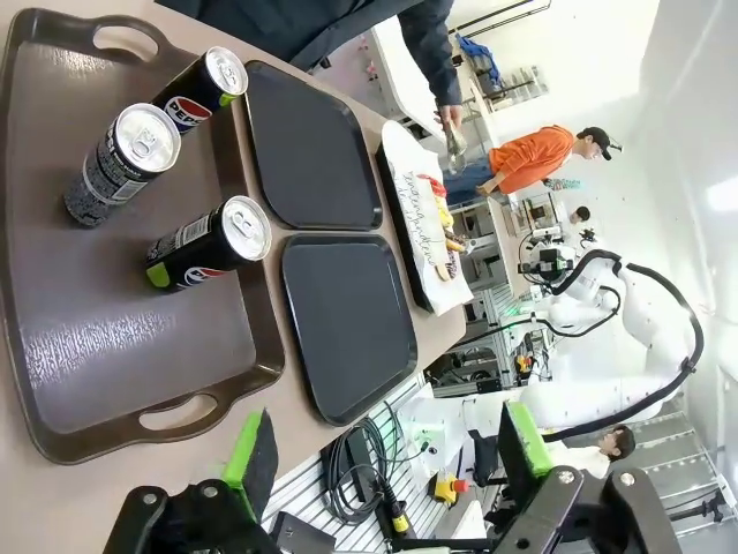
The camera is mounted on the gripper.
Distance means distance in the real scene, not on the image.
Query: Distance between the point at x=99, y=110 and the point at x=683, y=260 please
Reply in plain English.
Result: About 4.322 m apart.
Query: Give the depth of the point at x=153, y=135 relative to the camera. Reply in plain English.
Result: The depth is 0.243 m.
Query: In this image, which is closer: the point at x=683, y=260 or the point at x=461, y=528? Reply in plain English.
Result: The point at x=461, y=528 is closest.
Query: Does the point at x=99, y=110 or the point at x=276, y=349 sit farther from the camera? Reply in plain English.
Result: My answer is the point at x=276, y=349.
Query: camera to the point at x=667, y=424 distance pls
Reply in plain English.
Result: That's 3.331 m.
Query: Please report the distance between the lens and the point at x=507, y=40. Reply in plain English.
Result: Close to 3.630 m.
Query: Distance between the point at x=507, y=40 and the point at x=461, y=528 please
Reply in plain English.
Result: ~4.261 m
